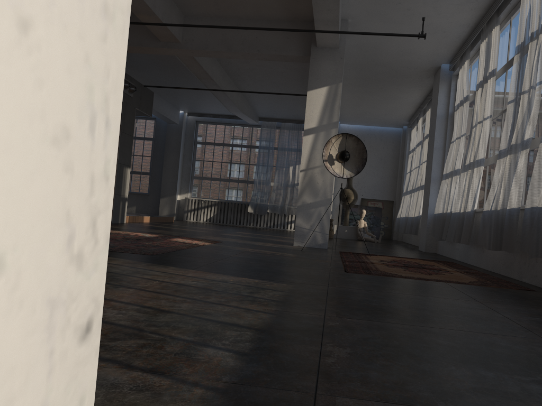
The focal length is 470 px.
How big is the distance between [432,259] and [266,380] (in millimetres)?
6839

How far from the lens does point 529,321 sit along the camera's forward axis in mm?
2796

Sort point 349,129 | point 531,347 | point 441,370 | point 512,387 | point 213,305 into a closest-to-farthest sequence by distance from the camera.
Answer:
point 512,387
point 441,370
point 531,347
point 213,305
point 349,129

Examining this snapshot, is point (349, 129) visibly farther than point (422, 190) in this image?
Yes

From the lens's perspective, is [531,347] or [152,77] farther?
[152,77]

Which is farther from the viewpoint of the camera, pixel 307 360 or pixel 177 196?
pixel 177 196

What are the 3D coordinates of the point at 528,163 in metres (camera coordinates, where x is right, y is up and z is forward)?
(2.90, 0.61, 5.72)

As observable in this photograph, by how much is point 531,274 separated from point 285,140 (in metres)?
12.6

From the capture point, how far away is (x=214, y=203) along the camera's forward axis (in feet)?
55.8

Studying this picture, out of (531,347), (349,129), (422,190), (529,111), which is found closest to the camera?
(531,347)

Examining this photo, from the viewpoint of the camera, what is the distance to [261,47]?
8380mm

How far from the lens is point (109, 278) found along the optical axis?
2988 mm

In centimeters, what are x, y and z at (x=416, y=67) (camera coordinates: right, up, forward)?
(274, 317, 1020)

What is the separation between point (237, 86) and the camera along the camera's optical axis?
1300cm

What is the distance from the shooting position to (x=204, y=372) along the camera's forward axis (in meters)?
1.43

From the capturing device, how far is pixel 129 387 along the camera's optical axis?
1268mm

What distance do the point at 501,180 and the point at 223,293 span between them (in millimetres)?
4359

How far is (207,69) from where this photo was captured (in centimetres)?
1026

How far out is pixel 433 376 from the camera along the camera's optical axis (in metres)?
1.60

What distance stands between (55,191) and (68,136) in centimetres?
4

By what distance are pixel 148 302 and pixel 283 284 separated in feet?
4.14

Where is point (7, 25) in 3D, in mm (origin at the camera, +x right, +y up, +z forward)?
(-154, 102, 254)

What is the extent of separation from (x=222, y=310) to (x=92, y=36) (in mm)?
2118
